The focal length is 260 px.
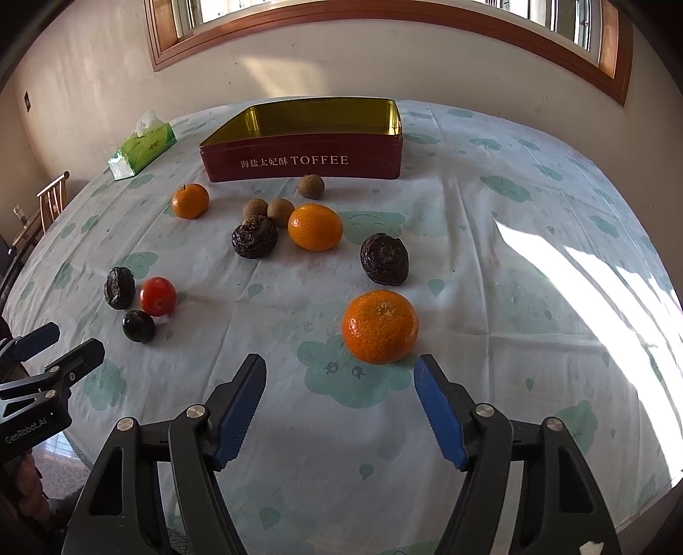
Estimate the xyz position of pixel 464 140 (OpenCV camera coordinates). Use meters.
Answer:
(0.195, -0.233, 0.329)

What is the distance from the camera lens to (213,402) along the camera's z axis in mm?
75

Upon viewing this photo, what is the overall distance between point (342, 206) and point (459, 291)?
0.416ft

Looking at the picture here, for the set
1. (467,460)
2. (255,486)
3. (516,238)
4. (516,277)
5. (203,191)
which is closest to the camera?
(467,460)

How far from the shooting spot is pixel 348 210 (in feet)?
0.74

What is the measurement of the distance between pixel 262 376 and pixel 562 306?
224 millimetres

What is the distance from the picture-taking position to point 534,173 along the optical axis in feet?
0.93

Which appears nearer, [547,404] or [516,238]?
[547,404]

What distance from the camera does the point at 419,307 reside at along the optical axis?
0.17 metres

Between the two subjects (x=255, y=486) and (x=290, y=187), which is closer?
(x=255, y=486)

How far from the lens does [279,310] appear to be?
170 mm

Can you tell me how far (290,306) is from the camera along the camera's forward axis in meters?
0.17

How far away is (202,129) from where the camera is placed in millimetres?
444

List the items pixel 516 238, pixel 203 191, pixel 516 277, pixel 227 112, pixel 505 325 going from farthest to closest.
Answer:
pixel 227 112, pixel 203 191, pixel 516 238, pixel 516 277, pixel 505 325

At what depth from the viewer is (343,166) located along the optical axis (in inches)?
9.67

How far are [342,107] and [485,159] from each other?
22.3cm

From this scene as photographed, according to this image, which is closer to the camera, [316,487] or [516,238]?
[316,487]

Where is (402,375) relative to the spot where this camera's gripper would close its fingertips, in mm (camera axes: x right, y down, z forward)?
(34, 12, 11)

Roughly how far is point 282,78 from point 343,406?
0.82m

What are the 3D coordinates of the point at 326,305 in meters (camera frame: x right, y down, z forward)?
(-0.009, 0.010, 0.171)

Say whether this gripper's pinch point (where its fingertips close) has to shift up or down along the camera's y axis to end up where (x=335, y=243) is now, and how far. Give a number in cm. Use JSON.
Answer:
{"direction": "up", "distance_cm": 7.0}

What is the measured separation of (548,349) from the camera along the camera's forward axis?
0.14 metres

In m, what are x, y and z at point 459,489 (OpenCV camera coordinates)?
(0.063, 0.106, 0.099)

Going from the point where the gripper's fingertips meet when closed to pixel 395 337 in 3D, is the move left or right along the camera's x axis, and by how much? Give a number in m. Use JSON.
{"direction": "right", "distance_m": 0.026}

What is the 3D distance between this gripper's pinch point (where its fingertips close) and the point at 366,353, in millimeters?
13

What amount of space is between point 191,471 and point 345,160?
264mm

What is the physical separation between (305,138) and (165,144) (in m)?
0.40
